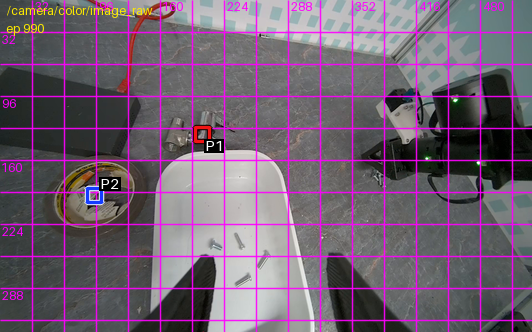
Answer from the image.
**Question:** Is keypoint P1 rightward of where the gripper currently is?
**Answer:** no

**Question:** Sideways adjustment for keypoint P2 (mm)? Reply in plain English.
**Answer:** For keypoint P2: 223 mm to the left.

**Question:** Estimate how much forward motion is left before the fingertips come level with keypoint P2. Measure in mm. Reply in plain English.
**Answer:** I'd say 131 mm.

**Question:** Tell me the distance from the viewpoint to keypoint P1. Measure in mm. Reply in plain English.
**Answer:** About 310 mm.

